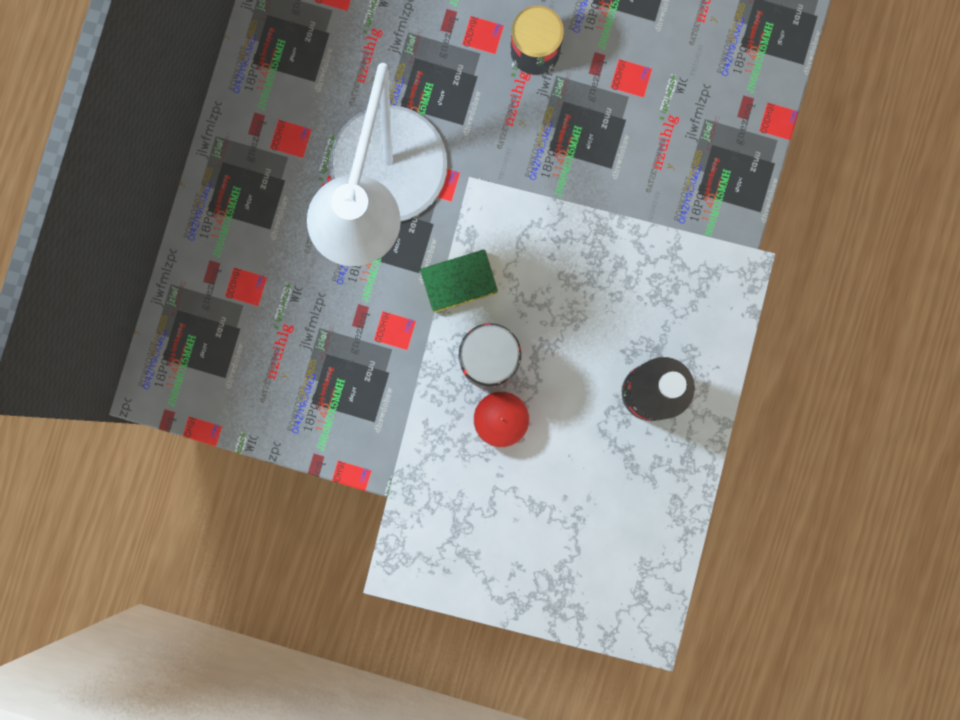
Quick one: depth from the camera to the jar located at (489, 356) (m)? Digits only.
2.29
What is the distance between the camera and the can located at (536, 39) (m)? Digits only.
2.33
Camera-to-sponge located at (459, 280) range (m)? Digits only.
2.41
